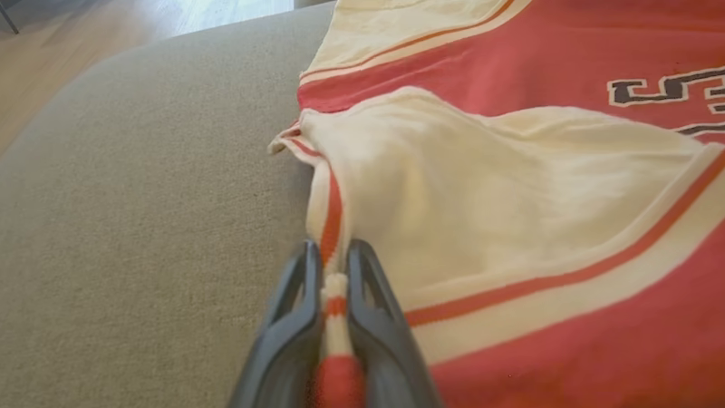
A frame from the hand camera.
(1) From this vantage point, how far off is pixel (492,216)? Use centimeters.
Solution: 14.3
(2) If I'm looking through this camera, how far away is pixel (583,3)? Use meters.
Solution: 0.266
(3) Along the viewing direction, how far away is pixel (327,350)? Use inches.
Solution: 3.2
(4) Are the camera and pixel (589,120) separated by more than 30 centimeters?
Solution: no
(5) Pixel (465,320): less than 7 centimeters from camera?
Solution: no
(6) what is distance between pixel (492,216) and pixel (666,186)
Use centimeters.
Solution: 5.6
